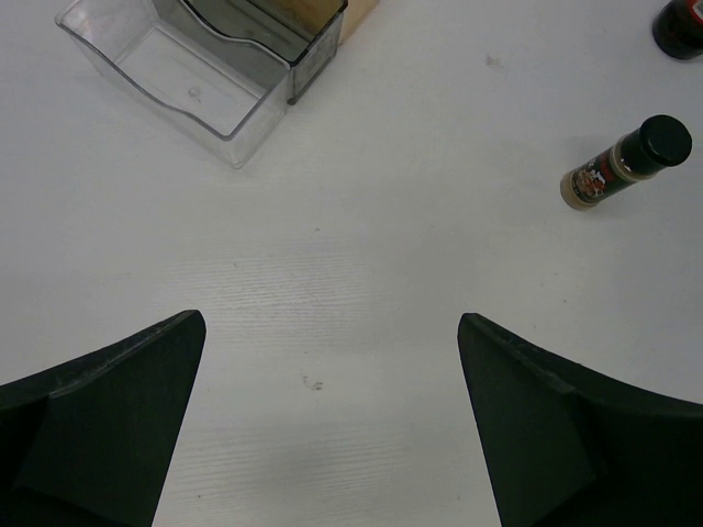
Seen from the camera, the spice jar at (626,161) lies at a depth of thirty-three centimetres.
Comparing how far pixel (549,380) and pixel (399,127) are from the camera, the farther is pixel (399,127).
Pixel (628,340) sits thirty-eight centimetres from the camera.
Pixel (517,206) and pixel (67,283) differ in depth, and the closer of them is pixel (67,283).
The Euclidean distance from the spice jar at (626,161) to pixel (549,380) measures thirty-two centimetres.
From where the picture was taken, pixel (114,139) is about thirty-seven centimetres away.
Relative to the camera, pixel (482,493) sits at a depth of thirty-four centimetres.
